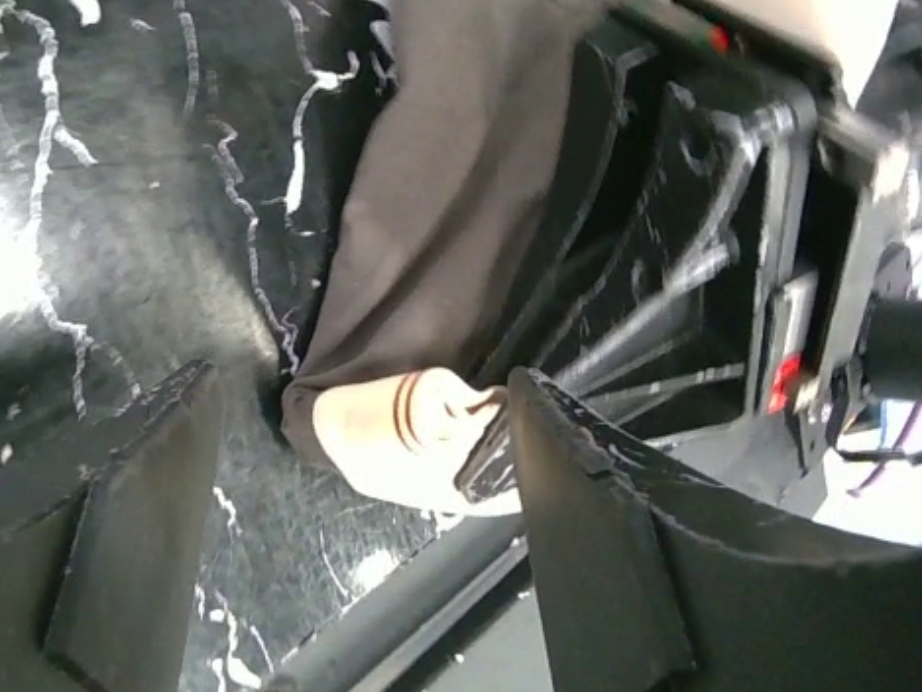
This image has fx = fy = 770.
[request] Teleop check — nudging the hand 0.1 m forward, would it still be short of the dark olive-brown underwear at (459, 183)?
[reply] No.
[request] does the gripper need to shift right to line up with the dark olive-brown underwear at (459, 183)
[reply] Yes.
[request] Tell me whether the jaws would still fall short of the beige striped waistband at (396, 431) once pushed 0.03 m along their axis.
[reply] No.
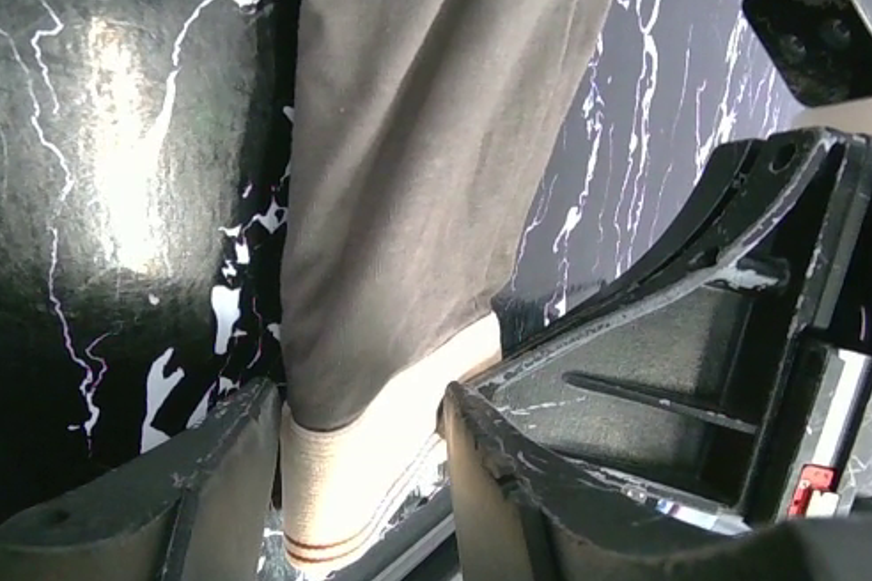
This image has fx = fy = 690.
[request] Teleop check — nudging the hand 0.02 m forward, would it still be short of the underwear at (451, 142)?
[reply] Yes.
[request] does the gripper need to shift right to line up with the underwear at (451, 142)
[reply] Yes.
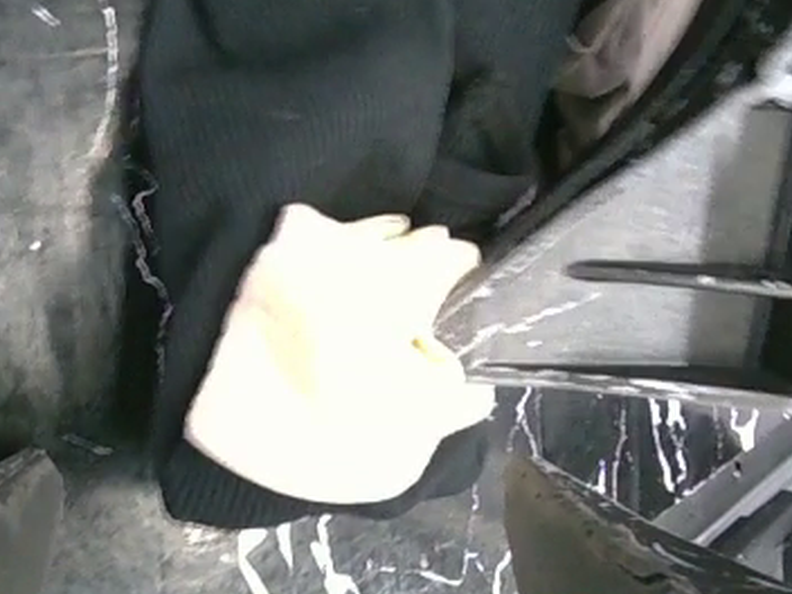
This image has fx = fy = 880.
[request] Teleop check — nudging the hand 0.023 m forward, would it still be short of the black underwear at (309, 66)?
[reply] Yes.
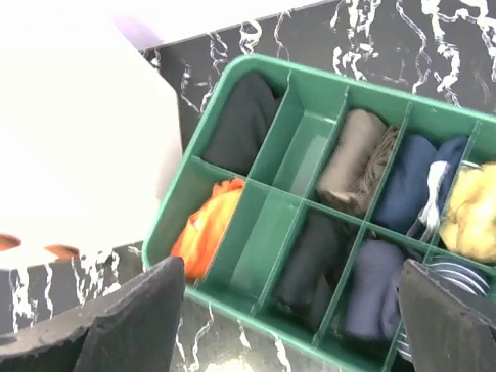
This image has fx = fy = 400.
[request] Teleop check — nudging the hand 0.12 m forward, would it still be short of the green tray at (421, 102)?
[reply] Yes.
